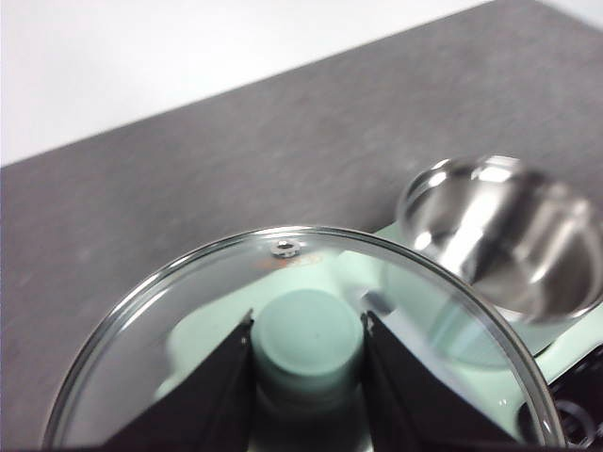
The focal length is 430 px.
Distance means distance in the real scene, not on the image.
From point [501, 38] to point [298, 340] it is 83.4 centimeters.
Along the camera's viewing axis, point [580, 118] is 63.0 centimeters out.
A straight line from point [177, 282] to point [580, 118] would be 66.9 centimeters long.
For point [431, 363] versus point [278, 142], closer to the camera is point [431, 363].
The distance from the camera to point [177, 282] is 16.9 centimeters.
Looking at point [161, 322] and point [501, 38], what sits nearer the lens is point [161, 322].
